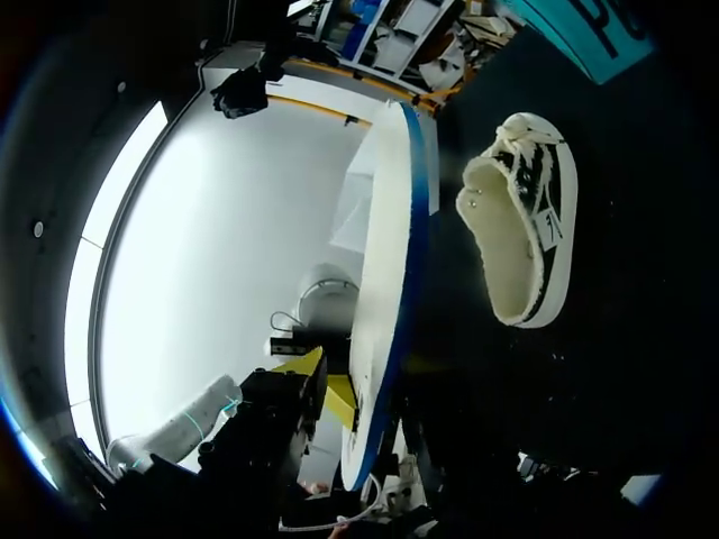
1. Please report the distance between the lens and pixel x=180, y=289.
1.286 meters.
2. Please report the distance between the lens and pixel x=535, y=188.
0.154 meters.
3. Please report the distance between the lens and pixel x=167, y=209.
1.323 meters.
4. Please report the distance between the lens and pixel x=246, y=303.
1.434 meters.
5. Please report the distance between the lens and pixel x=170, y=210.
1.329 meters.
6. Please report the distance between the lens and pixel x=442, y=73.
1.617 meters.
